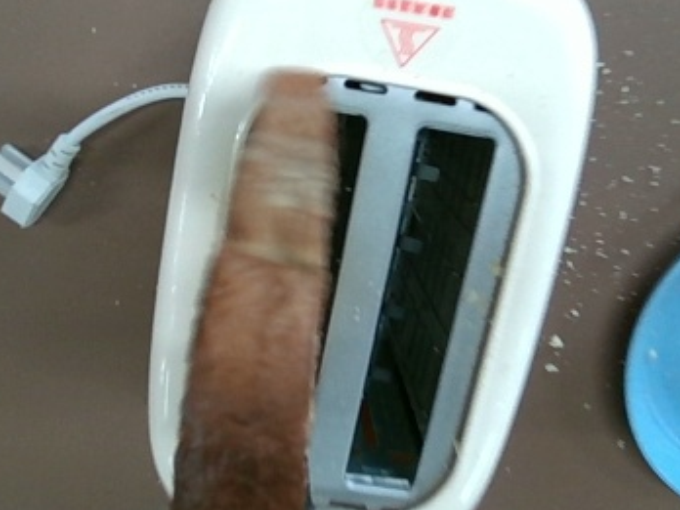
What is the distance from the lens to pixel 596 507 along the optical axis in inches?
18.72

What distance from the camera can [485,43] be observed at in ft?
0.731

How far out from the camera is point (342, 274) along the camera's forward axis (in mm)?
249

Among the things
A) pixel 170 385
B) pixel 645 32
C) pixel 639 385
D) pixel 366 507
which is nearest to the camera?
pixel 170 385

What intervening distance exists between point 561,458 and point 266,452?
1.209 feet

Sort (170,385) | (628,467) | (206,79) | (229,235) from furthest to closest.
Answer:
(628,467)
(170,385)
(206,79)
(229,235)

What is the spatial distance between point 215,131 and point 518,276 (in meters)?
0.107

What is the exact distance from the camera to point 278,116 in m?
0.188

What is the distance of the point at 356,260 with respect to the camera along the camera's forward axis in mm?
247

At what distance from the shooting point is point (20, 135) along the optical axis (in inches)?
14.86

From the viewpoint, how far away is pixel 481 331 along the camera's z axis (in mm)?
255

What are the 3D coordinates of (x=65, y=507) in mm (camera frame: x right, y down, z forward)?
(-162, 148, 451)

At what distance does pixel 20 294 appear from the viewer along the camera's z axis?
1.331 ft

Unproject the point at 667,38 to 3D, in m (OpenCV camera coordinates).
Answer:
(0.168, -0.112, 0.387)

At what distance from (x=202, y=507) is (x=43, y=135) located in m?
0.298

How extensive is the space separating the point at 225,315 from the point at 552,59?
0.135 meters

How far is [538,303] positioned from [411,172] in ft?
0.202

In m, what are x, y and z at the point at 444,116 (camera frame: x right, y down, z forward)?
(0.032, -0.043, 0.234)

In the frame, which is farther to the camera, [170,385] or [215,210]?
[170,385]

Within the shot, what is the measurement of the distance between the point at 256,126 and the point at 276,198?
1.00 inches

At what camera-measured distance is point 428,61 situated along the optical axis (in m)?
0.224

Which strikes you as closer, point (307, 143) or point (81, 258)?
point (307, 143)
